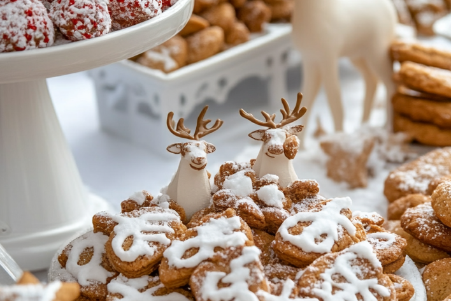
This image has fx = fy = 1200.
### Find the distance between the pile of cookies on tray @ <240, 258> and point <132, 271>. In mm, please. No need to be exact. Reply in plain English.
The direct distance between the pile of cookies on tray @ <240, 258> and point <132, 271> works out to 77 mm.

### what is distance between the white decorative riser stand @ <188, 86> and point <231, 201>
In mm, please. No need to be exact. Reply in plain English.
The Euclidean distance from the white decorative riser stand @ <188, 86> to point <231, 201> measures 309 mm.

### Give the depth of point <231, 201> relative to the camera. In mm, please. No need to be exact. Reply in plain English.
The range from the camera to point <231, 201> is 835 mm.

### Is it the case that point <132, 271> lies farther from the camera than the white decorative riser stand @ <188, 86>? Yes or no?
no

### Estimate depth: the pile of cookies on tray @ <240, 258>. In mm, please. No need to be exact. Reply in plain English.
The pile of cookies on tray @ <240, 258> is at a depth of 767 mm.

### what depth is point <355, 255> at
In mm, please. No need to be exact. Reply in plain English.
In this image, the depth of point <355, 255> is roughly 807 mm.

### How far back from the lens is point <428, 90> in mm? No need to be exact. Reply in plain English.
Point <428, 90> sits 1058 mm from the camera.

